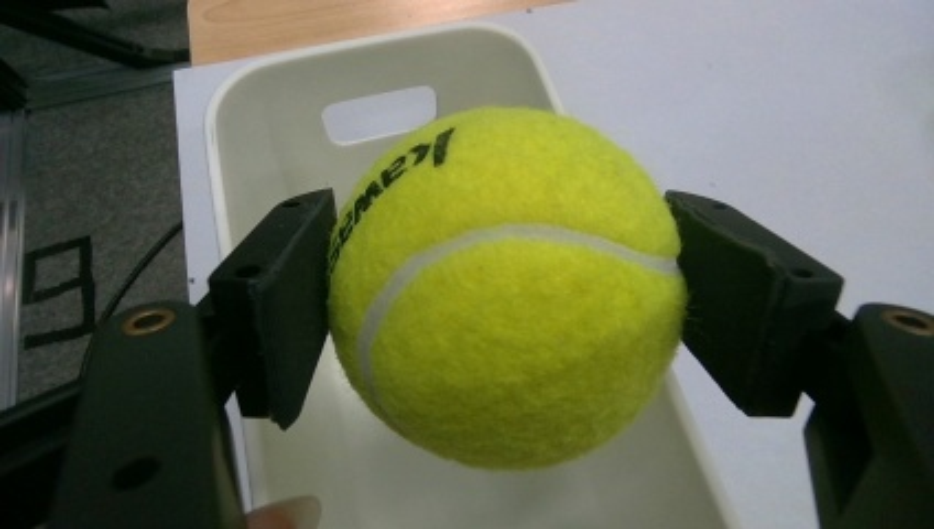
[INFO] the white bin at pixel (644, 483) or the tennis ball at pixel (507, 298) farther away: white bin
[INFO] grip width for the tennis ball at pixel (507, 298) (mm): 66
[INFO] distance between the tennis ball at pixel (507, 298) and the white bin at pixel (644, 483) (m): 0.087
